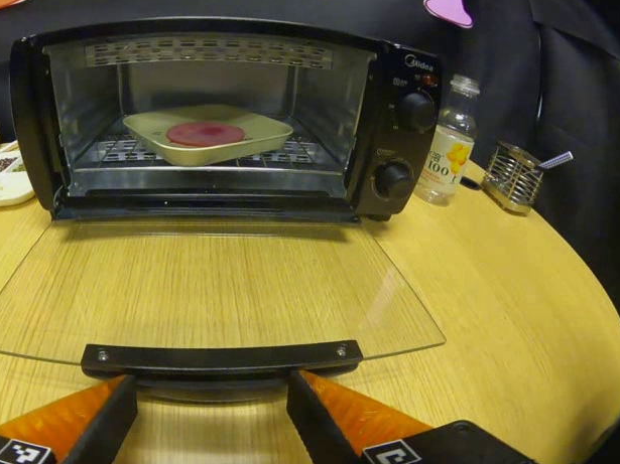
Let me check the distance from the surface at (362, 404) to the electric oven at (221, 123). Tell me briefly.
Somewhere around 11.8 inches.

Let me check the distance from the door handle at (221, 359) to the surface at (285, 289). Tell me briefly.
Somewhere around 3.6 inches.

Let me check the distance from the surface at (294, 293) to the surface at (270, 7). Tell me briefly.
Somewhere around 20.2 inches.

Let me check the distance from the surface at (347, 187) to the surface at (347, 39). Tell me briefly.
Somewhere around 5.3 inches.

In terms of depth, which comes first from the camera: the electric oven at (221, 123) or the surface at (294, 293)? Answer in a sentence.
The nearer one is the surface at (294, 293).

